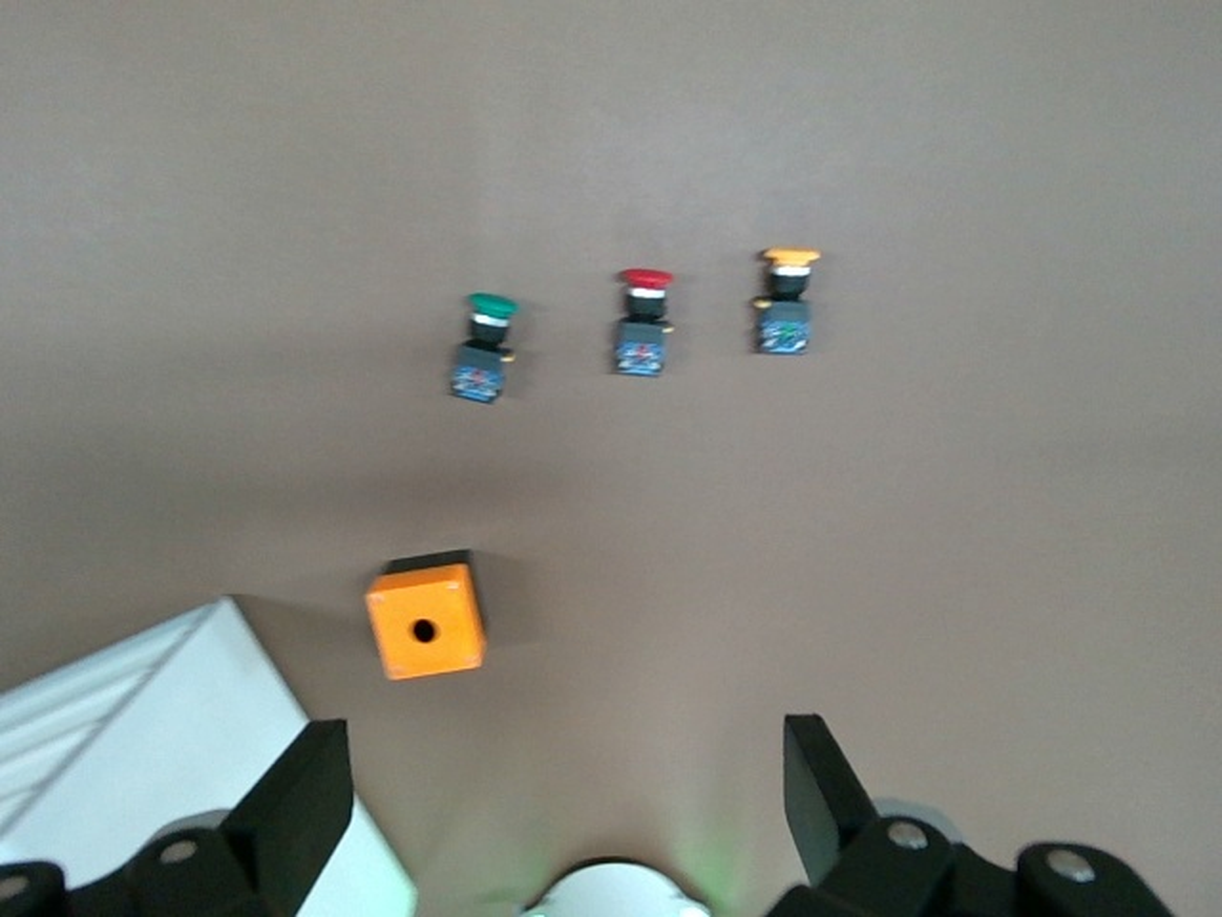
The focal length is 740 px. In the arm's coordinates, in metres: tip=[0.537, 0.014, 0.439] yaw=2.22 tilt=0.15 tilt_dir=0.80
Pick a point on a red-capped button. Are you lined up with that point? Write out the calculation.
Red-capped button: at (646, 277)
Going straight down, the gripper lands at: (582, 390)
Offset right in the image ≈ 0.050 m
Offset up in the image ≈ 0.088 m
Image right, in the arm's axes = (cos(yaw), sin(yaw)) = (cos(2.22), sin(2.22)) = (-0.605, 0.797)
Image up, in the arm's axes = (-sin(yaw), cos(yaw)) = (-0.797, -0.605)
Move = offset right × image right + offset up × image up = 0.050 × (-0.605, 0.797) + 0.088 × (-0.797, -0.605) = (-0.100, -0.013) m
New position = tip + move = (0.537, 0.014) + (-0.100, -0.013) = (0.437, 0.001) m
Length of the move = √((-0.100)² + (-0.013)²) = 0.101 m
Lined up (within 0.02 m)? 0.101 ≥ 0.02, so no
